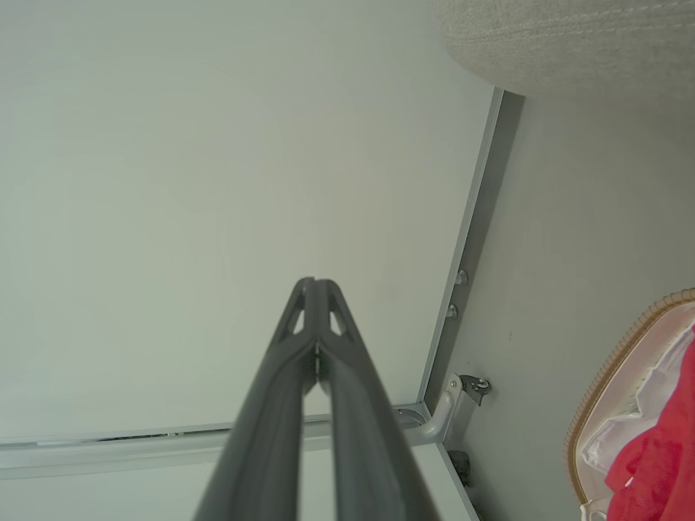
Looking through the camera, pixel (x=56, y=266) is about 60cm away.
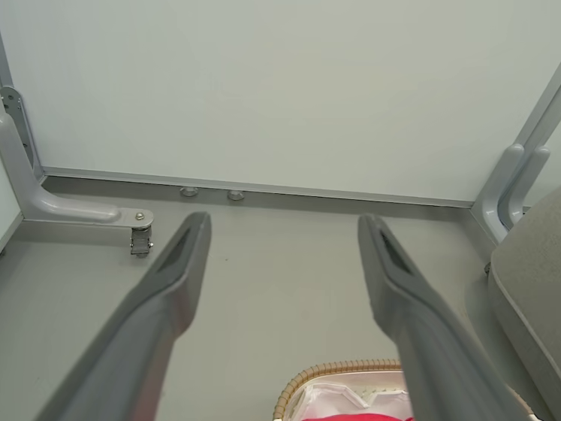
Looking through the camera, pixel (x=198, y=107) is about 65cm away.
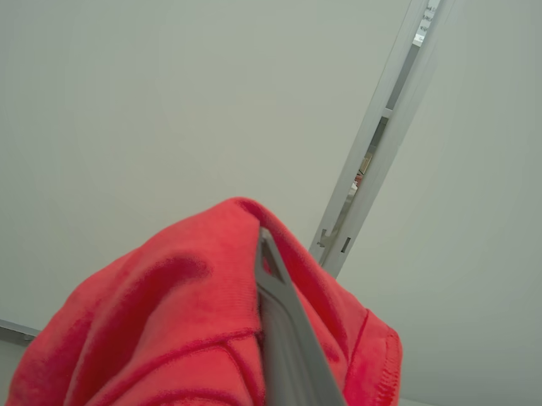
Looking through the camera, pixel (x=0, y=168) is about 51cm away.
